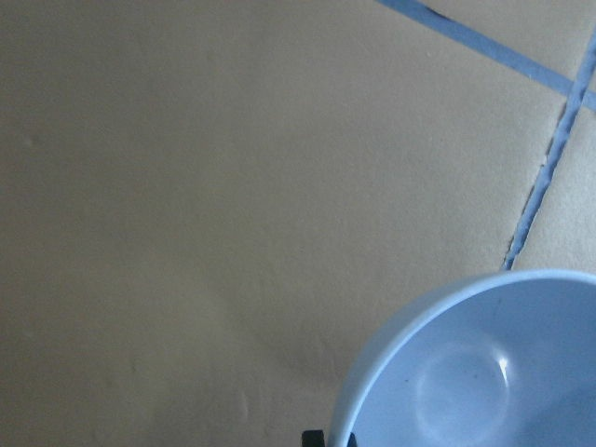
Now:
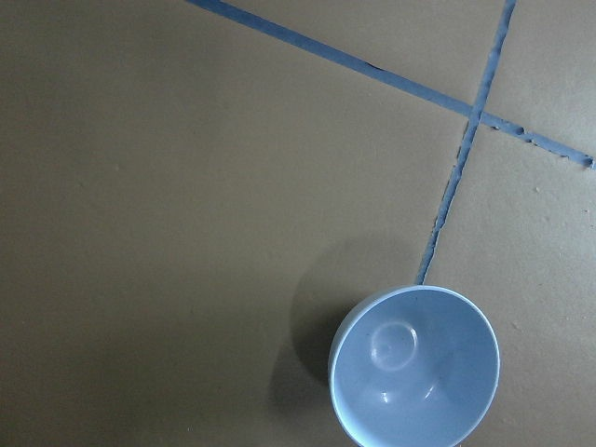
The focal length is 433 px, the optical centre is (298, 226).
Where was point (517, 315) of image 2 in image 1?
out of view
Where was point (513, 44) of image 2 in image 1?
out of view
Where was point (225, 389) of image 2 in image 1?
out of view
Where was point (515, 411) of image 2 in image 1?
out of view
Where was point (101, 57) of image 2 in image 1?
out of view
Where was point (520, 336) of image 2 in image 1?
out of view
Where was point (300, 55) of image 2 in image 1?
out of view
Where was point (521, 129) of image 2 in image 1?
out of view
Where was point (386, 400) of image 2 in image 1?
out of view
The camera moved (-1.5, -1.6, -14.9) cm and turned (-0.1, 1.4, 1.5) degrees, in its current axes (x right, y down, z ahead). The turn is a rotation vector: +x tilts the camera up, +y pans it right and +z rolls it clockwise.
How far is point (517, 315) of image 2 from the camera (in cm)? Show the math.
Same point in image 1: out of view, so can't triangulate
Depth by eye ~ 40.2 cm
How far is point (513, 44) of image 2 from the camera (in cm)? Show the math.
Same point in image 1: out of view, so can't triangulate
Depth by eye ~ 37.3 cm
